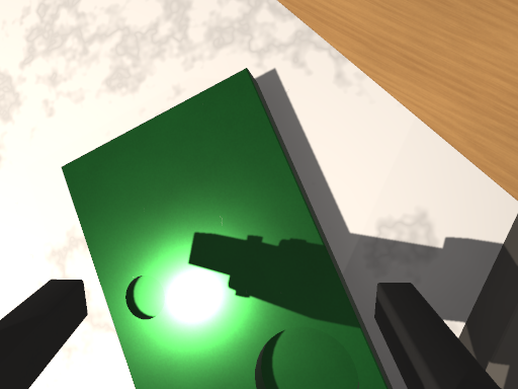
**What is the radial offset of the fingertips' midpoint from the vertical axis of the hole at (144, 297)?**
about 4.7 cm

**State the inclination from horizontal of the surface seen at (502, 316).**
about 90 deg

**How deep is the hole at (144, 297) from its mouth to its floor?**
about 0.4 cm

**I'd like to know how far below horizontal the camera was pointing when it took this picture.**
about 75 deg

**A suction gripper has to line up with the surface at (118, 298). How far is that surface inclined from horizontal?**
about 0 deg

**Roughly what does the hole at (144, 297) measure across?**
about 1.7 cm

